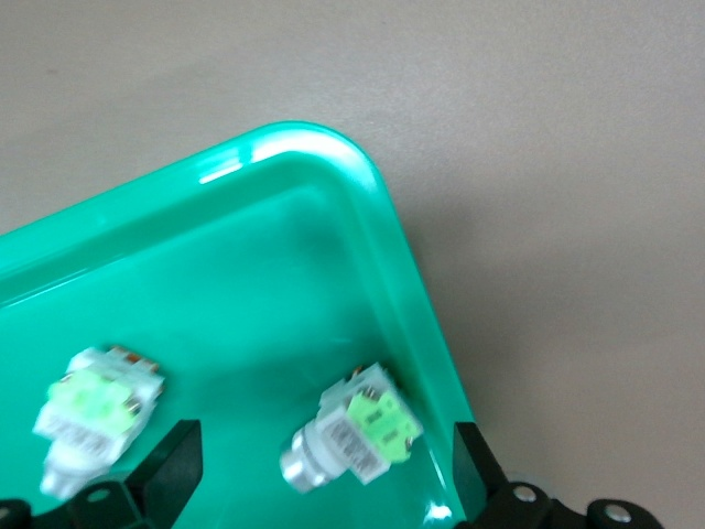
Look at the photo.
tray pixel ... (221, 254)
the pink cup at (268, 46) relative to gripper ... pink cup not visible
